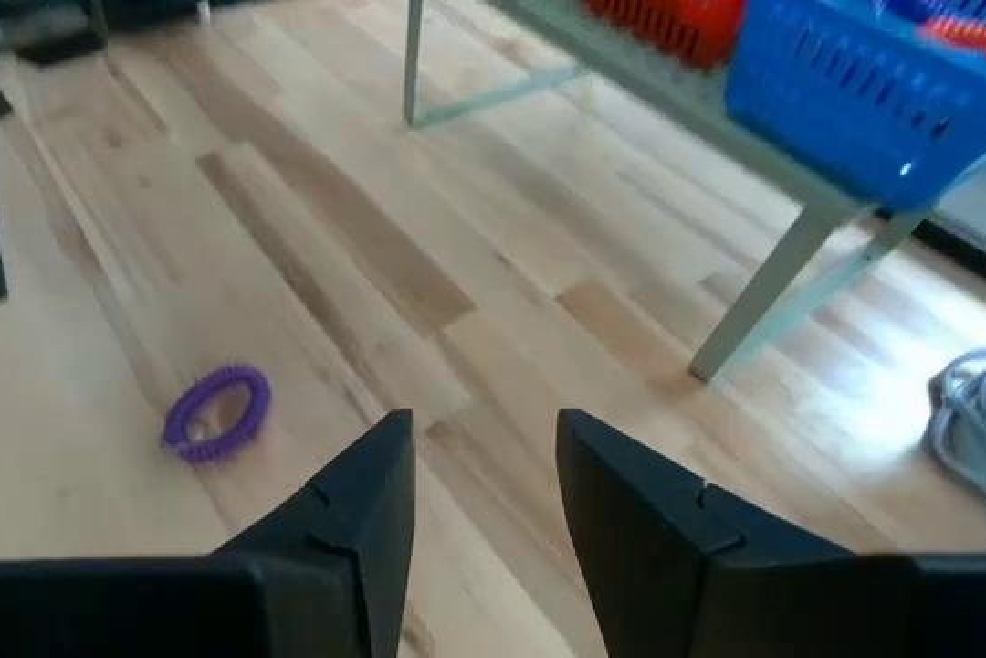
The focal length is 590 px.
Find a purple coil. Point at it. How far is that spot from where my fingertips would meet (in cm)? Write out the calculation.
Where the fingertips would meet: pixel (499, 427), depth ≈ 10.9 cm
Purple coil: pixel (236, 375), depth ≈ 31.0 cm
Forward = object depth − fingertip depth = 31.0 − 10.9 = 20.1 cm
Right of the fingertips ≈ -11.9 cm
Down from the fingertips ≈ 0.7 cm
Distance = √(forward² + right² + down²) = √(20.1² + (-11.9)² + 0.7²) = 23.4 cm
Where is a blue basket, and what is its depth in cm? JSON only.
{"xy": [886, 106], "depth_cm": 20.4}
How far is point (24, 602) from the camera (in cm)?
3.4
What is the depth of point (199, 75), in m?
0.504
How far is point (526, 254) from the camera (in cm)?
39.7
